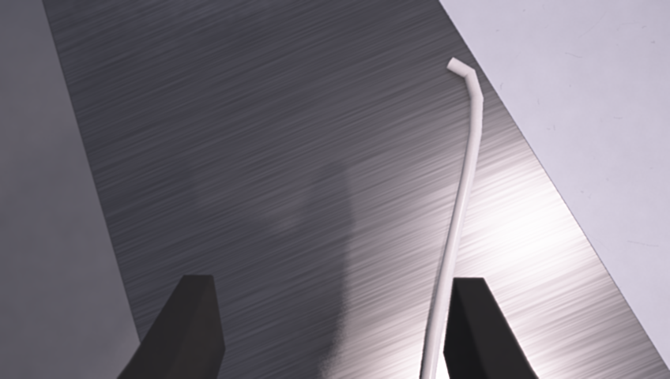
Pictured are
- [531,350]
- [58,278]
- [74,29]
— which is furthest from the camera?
[58,278]

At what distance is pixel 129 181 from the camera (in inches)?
9.83

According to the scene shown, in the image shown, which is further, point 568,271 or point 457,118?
point 457,118

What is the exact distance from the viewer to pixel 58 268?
3.882ft

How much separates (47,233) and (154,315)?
3.878 ft

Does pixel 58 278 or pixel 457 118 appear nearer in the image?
pixel 457 118

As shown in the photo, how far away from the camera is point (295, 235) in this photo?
0.23m

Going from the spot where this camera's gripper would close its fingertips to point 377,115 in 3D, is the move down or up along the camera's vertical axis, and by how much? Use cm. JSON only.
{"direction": "up", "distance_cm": 7.0}

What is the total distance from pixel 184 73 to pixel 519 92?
7.29 inches

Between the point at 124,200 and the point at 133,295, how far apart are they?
5.1cm

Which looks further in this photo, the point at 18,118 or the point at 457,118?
the point at 18,118

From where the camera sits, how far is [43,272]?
1.18 meters

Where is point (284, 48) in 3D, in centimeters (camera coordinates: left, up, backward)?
(2.9, 8.0, -25.9)

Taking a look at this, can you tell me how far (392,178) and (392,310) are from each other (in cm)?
6.7

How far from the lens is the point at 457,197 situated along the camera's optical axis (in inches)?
8.94

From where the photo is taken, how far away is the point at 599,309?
0.703 ft

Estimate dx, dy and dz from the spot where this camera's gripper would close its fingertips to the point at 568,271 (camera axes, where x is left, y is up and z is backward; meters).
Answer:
(-0.113, -0.009, -0.112)

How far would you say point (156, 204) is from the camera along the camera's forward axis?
24.5 centimetres

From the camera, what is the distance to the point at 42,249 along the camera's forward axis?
119.8cm

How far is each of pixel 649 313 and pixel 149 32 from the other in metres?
0.30

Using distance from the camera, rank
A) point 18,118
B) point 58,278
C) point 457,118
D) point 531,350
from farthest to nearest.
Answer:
point 18,118
point 58,278
point 457,118
point 531,350

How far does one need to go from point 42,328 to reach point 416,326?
1.25 metres

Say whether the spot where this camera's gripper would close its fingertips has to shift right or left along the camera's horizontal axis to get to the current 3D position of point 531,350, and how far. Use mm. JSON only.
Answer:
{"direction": "right", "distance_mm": 92}

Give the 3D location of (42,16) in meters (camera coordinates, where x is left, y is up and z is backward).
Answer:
(0.871, 0.514, -1.360)

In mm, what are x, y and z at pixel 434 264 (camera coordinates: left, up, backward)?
(-49, -37, -226)

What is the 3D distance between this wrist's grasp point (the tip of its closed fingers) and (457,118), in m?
0.16

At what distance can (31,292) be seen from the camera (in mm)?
1175
